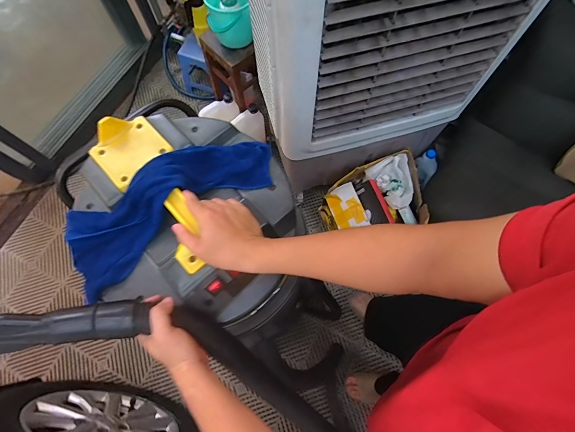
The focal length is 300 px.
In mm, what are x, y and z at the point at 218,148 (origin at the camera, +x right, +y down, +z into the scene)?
(-125, -123, 549)

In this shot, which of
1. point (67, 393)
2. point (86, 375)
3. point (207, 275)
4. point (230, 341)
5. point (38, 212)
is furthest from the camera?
point (38, 212)

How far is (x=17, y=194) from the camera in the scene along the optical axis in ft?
4.995

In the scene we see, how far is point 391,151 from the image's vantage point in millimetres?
1300

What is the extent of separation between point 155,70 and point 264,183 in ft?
5.307

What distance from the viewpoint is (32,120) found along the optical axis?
1.508 meters

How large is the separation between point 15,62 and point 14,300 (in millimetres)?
1296

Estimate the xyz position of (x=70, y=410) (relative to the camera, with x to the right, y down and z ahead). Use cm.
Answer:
(-68.9, 61.8, 96.4)

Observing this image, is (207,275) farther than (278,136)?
No

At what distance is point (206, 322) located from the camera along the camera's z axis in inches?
19.14

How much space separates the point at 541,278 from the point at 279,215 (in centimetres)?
37.4

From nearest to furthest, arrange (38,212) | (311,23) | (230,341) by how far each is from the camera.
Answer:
1. (230,341)
2. (311,23)
3. (38,212)

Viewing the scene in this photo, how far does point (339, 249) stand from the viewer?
1.254ft

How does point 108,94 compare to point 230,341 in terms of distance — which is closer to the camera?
point 230,341

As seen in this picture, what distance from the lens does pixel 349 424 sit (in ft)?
4.061

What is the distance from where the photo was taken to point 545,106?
1.197m

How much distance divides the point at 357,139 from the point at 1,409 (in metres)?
1.357

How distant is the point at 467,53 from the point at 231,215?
86.8 cm

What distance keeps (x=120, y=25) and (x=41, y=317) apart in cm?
174.8

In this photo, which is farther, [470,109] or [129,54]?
[129,54]

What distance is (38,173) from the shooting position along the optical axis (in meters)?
1.482

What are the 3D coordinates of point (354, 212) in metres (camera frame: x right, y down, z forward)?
(0.280, -0.013, 1.272)

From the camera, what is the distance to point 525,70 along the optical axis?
1.126 metres
